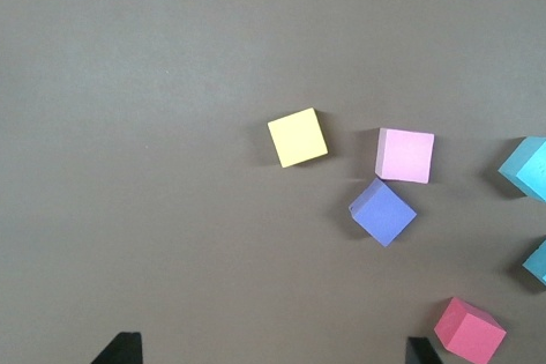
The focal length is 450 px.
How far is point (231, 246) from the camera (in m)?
0.65
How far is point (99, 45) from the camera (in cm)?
60.9
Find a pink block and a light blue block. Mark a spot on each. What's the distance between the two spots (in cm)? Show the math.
Pink block: pixel (466, 329), depth: about 59.8 cm
Light blue block: pixel (538, 168), depth: about 56.1 cm
Difference in the image plane: about 22.8 cm
Depth difference = 59.8 - 56.1 = 3.7 cm
Straight-line distance = sqrt(difference in the image plane^2 + depth difference^2) = sqrt(22.8^2 + 3.7^2) = 23.1 cm
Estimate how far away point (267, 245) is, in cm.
64.6
